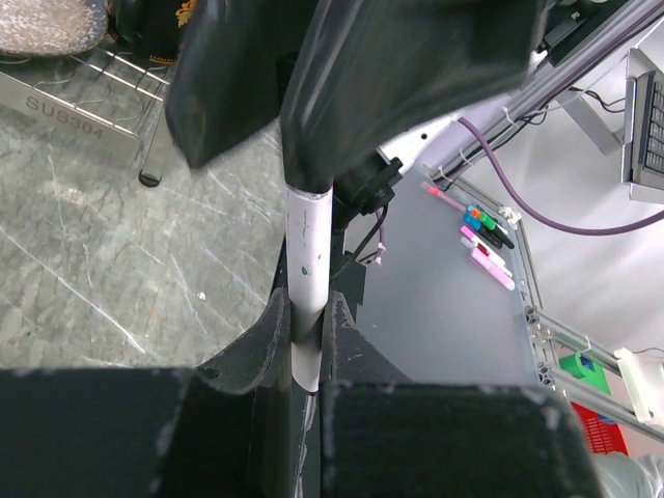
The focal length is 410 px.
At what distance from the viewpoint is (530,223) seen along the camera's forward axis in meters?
1.054

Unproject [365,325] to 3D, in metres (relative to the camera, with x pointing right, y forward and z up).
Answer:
(0.046, 0.529, -0.096)

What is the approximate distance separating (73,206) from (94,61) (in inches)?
8.05

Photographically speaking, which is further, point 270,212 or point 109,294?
point 270,212

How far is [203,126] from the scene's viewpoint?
0.077m

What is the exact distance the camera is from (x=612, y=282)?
117.7cm

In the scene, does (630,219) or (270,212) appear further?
(630,219)

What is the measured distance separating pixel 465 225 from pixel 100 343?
0.671 metres

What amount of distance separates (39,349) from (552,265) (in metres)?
1.205

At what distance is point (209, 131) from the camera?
7.9 cm

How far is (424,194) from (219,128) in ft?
2.432

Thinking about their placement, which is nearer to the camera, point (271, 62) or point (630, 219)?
point (271, 62)

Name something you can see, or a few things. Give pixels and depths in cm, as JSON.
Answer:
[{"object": "pen", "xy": [309, 250], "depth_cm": 11.5}]

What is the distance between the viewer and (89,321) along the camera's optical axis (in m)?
0.354

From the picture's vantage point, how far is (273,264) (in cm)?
49.9

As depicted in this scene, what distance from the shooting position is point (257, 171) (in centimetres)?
56.5

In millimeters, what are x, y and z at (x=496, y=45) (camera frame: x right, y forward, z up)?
(40, 97, 50)

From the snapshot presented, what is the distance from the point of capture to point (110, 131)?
0.387 meters
